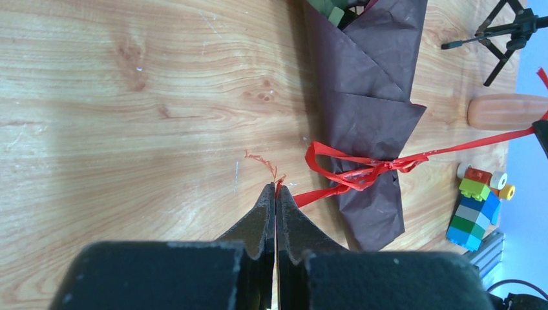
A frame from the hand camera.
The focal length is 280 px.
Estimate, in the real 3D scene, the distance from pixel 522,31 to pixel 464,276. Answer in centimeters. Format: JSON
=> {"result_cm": 49.5}
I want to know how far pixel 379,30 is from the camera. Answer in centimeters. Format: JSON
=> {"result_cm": 21.8}
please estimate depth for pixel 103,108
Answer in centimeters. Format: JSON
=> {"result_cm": 14.7}
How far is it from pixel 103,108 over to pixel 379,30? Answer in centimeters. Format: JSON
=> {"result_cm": 20.0}
